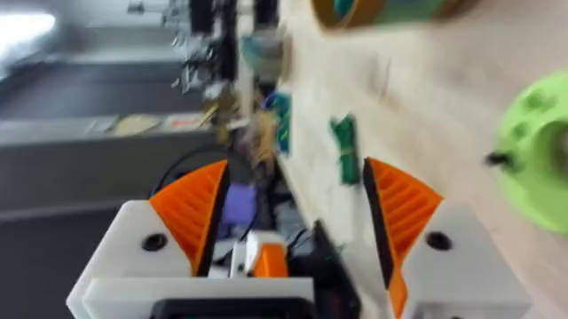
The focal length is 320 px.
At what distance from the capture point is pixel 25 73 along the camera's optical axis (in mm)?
5554

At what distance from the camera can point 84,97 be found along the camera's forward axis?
4775 millimetres

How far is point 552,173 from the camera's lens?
0.192 m

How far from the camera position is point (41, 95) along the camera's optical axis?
15.346 ft

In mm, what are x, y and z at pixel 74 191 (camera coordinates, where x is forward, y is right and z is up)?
(3538, -2332, -405)

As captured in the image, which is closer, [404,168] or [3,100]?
[404,168]

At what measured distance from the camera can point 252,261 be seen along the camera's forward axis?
1.121 ft

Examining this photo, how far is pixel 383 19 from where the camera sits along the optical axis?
24.4 cm

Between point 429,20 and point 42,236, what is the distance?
3.989 m

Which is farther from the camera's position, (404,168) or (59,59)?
(59,59)

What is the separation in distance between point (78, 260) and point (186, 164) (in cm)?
142.1

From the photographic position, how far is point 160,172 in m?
3.813

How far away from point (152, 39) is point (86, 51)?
1195 mm

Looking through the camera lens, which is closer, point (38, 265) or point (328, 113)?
point (328, 113)

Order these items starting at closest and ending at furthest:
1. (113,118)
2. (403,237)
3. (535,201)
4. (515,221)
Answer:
1. (403,237)
2. (535,201)
3. (515,221)
4. (113,118)

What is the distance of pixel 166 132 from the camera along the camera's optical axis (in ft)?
12.409

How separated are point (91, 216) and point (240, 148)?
75.80 inches

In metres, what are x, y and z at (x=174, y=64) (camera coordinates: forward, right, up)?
(7.076, -2.473, 1.982)

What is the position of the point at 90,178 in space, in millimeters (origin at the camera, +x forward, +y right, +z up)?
(3549, -2164, -260)

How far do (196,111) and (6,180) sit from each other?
7.434 ft

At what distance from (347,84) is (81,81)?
625.0 cm

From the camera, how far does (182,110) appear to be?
4.675 m

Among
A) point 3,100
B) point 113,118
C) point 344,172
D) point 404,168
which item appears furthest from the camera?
point 3,100
